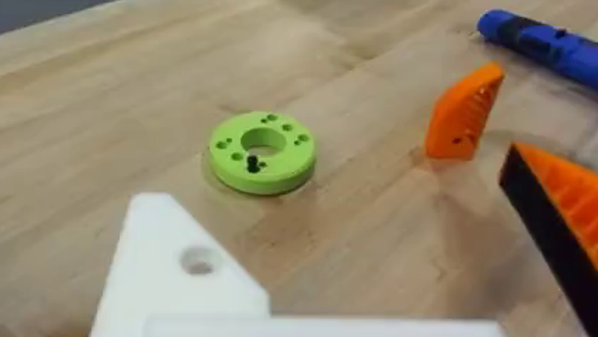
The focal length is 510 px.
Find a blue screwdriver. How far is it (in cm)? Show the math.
Position in the image: (576, 57)
Opposite edges: (567, 78), (583, 37)
Apparent size = √((583 − 567)² + (78 − 37)²) = 44 px
Actual size ≈ 4.6 cm
Distance = focal length × actual size / apparent size = 510 × 4.6 / 44 = 53.3 cm
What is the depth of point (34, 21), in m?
1.481
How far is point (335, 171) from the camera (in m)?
0.432
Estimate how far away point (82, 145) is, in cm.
44.4
